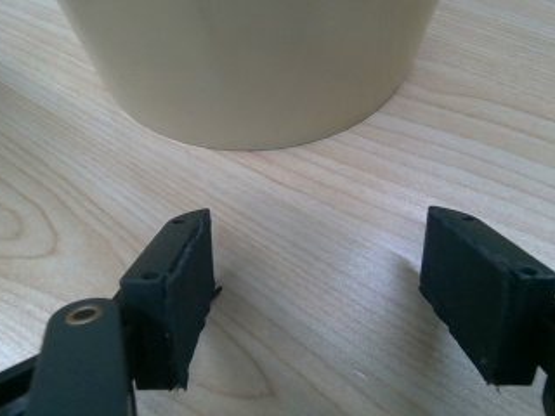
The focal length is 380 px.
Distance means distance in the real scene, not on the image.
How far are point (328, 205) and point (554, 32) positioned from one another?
13.8 centimetres

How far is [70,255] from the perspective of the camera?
114 millimetres

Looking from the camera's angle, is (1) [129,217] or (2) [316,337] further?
(1) [129,217]

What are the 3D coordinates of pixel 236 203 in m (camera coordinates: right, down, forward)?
(-0.013, -0.001, 0.122)

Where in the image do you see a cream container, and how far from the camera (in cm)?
(248, 59), 9.9 cm

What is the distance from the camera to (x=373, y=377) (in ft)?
0.31

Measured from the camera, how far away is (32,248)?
115 mm

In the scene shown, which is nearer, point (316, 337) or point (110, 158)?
point (316, 337)

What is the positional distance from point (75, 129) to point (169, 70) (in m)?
0.06

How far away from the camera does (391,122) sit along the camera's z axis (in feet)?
0.45

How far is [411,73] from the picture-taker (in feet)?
0.49

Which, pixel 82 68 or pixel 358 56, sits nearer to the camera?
pixel 358 56

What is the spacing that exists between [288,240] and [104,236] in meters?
0.06

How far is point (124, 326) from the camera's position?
0.202ft

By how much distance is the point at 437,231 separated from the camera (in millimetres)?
84

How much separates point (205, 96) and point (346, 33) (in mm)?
43

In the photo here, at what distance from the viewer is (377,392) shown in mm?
92

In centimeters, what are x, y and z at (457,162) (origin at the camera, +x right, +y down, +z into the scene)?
(6.2, -1.6, 12.8)
